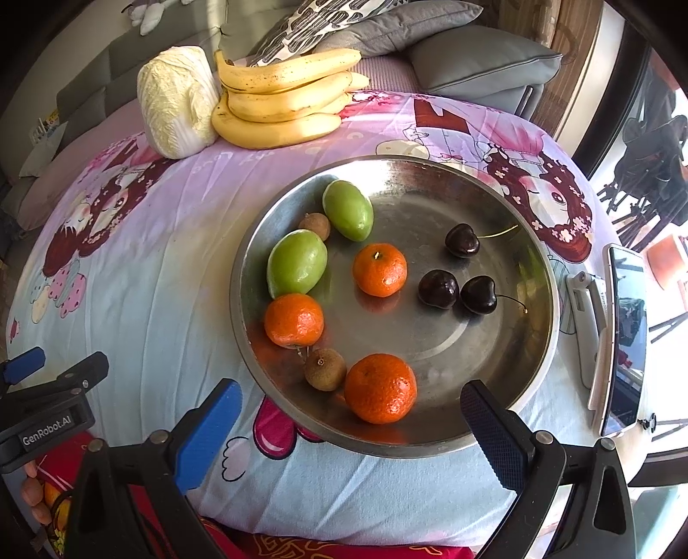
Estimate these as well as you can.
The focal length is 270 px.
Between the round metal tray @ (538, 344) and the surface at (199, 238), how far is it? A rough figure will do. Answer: 30 centimeters
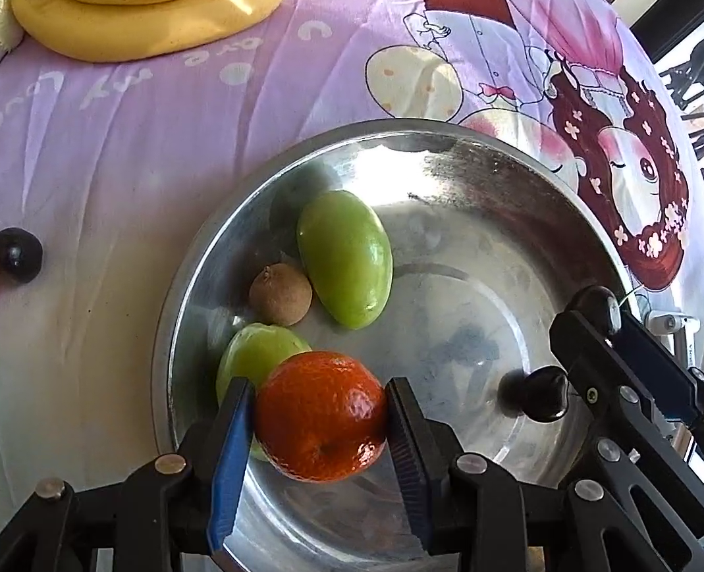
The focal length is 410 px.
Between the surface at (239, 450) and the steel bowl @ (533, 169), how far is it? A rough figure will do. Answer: 18 centimeters
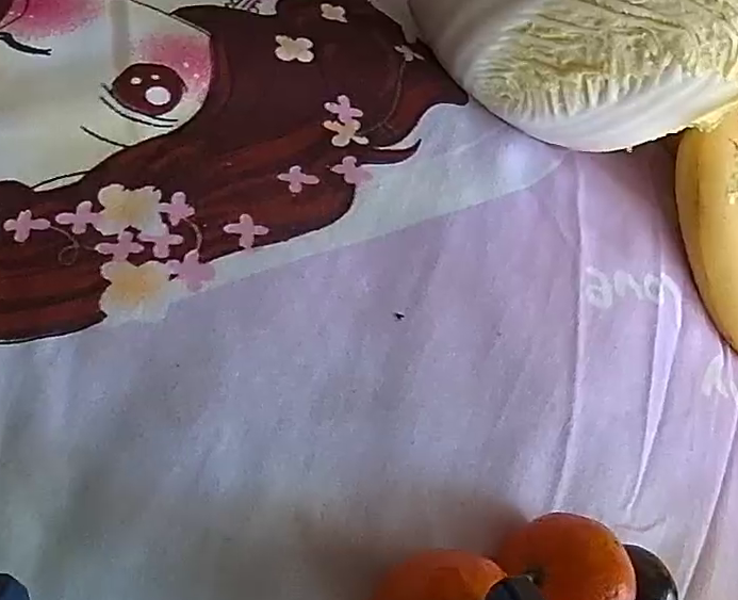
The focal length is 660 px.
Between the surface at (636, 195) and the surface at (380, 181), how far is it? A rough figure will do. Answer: 11 centimeters
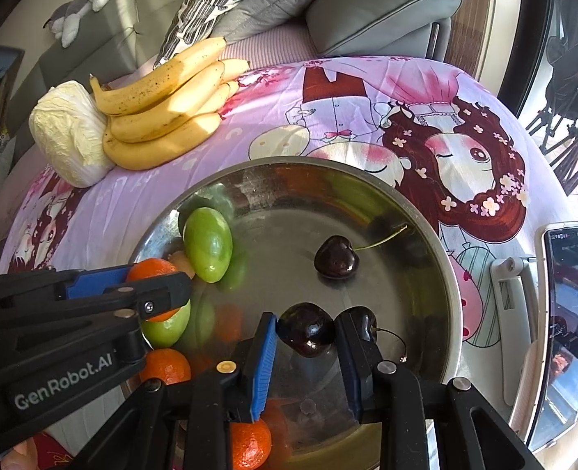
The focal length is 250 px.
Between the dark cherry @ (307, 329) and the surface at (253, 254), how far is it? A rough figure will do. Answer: 9 centimeters
